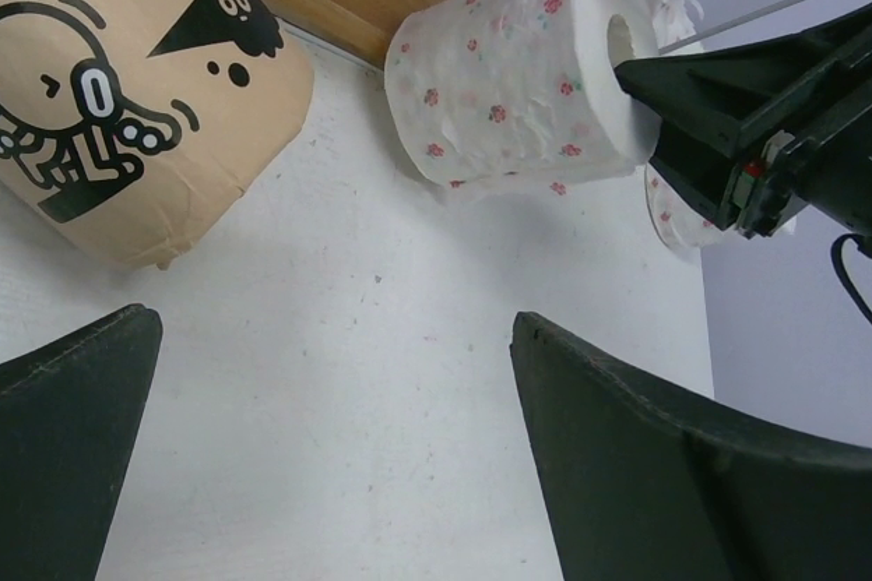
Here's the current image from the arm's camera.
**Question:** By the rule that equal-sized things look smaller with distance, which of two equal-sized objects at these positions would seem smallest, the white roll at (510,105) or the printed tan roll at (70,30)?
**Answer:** The white roll.

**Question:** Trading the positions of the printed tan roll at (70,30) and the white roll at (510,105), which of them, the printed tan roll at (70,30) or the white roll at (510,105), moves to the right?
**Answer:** The printed tan roll.

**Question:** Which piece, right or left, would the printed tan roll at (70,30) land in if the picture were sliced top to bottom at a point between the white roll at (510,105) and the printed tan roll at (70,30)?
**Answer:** Left.

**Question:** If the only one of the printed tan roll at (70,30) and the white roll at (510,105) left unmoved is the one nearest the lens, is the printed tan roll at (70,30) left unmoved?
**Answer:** Yes.

